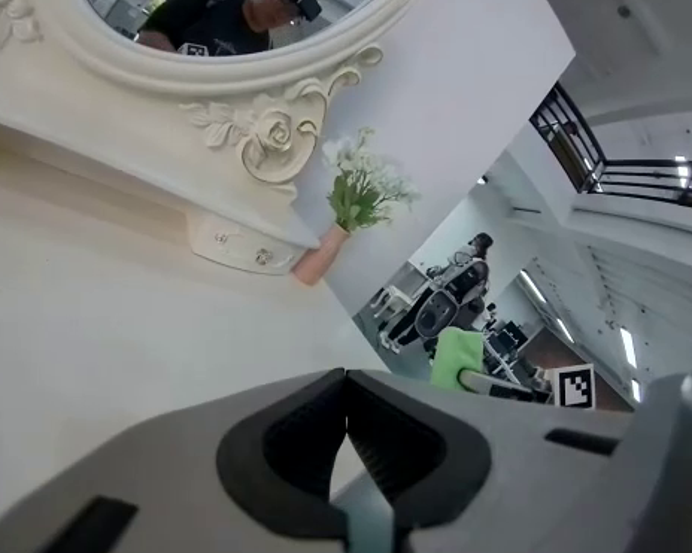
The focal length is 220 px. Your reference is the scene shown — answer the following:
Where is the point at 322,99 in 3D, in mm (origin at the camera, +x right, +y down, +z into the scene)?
(-36, -286, 300)

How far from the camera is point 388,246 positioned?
67.5 centimetres

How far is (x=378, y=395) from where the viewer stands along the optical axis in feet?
0.267

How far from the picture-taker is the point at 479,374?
0.942ft

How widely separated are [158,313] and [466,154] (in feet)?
2.557

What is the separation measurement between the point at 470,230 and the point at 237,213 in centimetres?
376.1

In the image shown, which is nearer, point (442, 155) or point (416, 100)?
point (416, 100)

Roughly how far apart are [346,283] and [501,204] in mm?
3627

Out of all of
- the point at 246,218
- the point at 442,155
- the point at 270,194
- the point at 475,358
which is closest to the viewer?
the point at 246,218

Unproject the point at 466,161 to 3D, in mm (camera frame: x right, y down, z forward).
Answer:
(366, -342, 585)

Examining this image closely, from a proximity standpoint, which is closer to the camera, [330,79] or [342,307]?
[330,79]

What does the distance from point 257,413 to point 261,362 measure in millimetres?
182

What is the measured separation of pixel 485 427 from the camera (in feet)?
0.176

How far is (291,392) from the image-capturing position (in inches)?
3.20

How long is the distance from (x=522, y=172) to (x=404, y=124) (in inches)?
95.98

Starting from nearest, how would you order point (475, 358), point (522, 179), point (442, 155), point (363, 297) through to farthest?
1. point (475, 358)
2. point (442, 155)
3. point (363, 297)
4. point (522, 179)

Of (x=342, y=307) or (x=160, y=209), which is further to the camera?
(x=342, y=307)

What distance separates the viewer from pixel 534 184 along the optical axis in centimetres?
197.9

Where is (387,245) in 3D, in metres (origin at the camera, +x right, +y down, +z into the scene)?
(0.125, -0.095, 0.670)

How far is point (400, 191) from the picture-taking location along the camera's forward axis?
0.314m

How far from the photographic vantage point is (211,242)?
0.266m

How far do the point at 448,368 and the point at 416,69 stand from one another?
27.16 inches

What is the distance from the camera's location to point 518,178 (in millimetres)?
2158
